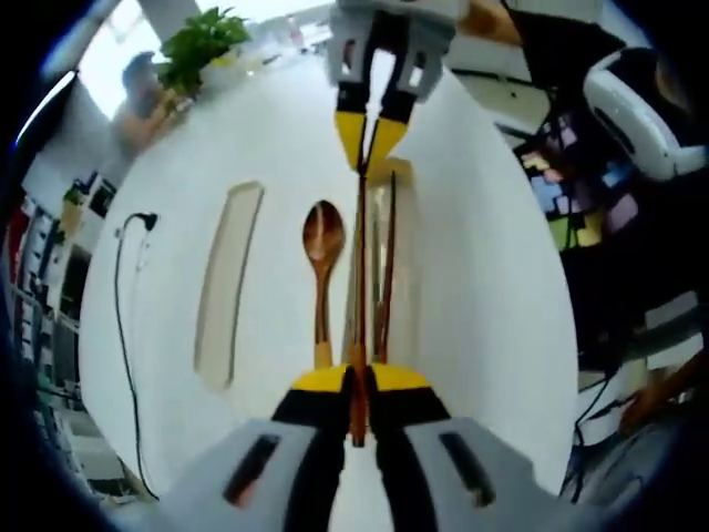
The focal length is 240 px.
is the camera less than 0.38m away from the wooden spoon at pixel (x=322, y=273)
Answer:
Yep
From the camera, how far is the white table at pixel (x=244, y=134) (metres)?
Answer:
About 0.336m
Which is further off, the point at (x=207, y=169) or the point at (x=185, y=136)?
Answer:
The point at (x=185, y=136)
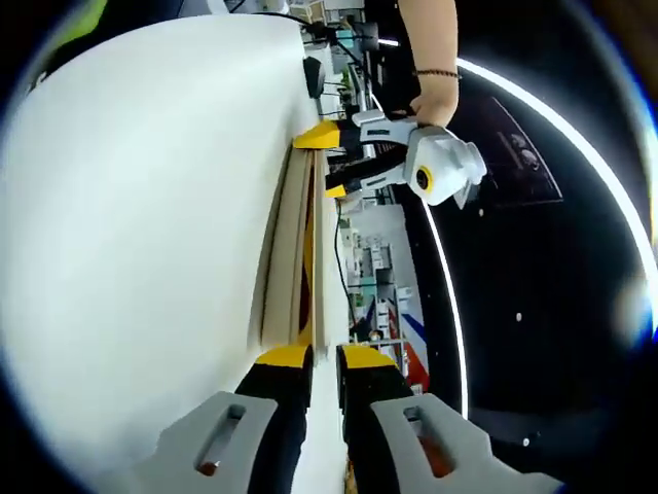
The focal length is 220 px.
is the camera less than 8m away from the point at (x=441, y=389)
Answer:
Yep
From the camera, how far is the case at pixel (x=291, y=247) (metres)?
Answer:
About 0.143m
Which is further off, the point at (x=490, y=300) or the point at (x=319, y=428)?
Answer:
The point at (x=490, y=300)
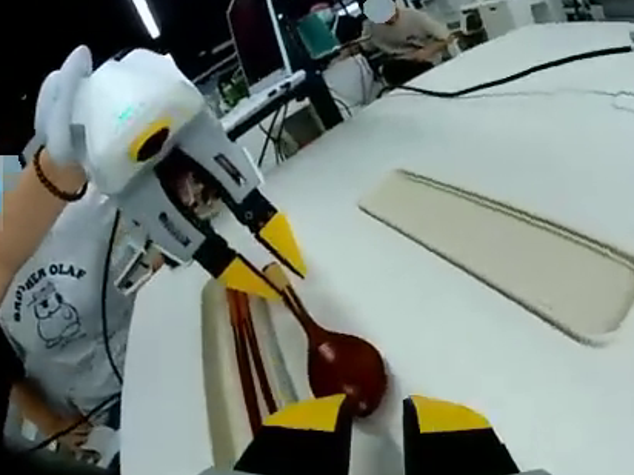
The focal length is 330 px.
is the camera less than 0.058m away from the point at (x=543, y=302)
Answer:
Nope
From the camera, how far is the point at (x=422, y=154) (metres)?
Answer:
About 0.311m
Which is further off, the monitor at pixel (x=268, y=6) or the point at (x=111, y=154)?
Answer:
The monitor at pixel (x=268, y=6)
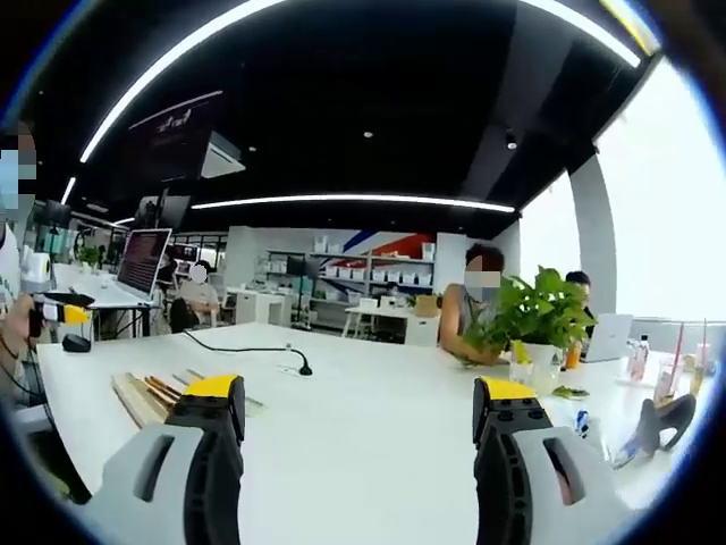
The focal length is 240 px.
is the camera less than 0.9m away from the potted plant at pixel (x=541, y=326)
Answer:
Yep
From the camera, how far is the point at (x=495, y=198) (metres)?
Answer:
About 3.457m
Which is further off, the point at (x=194, y=215) or the point at (x=162, y=219)?
Answer:
The point at (x=194, y=215)
